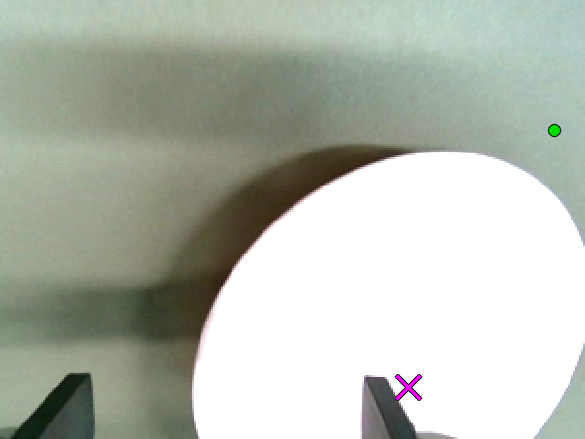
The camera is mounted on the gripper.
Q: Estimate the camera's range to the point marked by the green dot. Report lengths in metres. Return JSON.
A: {"result_m": 0.252}
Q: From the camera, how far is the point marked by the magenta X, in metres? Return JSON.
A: {"result_m": 0.272}
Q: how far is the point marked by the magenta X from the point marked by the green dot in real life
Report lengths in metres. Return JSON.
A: {"result_m": 0.154}
